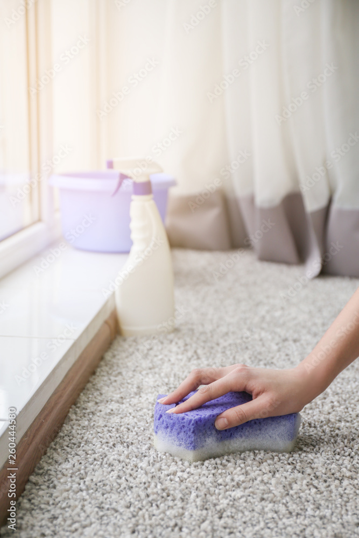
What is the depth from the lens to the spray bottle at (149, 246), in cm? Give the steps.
Edges: (136, 158), (147, 334)
Real span parallel to the image plane: about 35.1 cm
Span in the image = sqrt((147 - 136)^2 + (334 - 158)^2) = 176 px
Focal length: about 490 px
Depth = focal length * real span / span in the image = 490 * 35.1 / 176 = 97.7 cm
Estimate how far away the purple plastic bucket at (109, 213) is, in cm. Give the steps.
Edges: (51, 183), (175, 183)
Real span parallel to the image plane: about 32.7 cm
Span in the image = 175 - 51 = 124 px
Depth = focal length * real span / span in the image = 490 * 32.7 / 124 = 129.2 cm
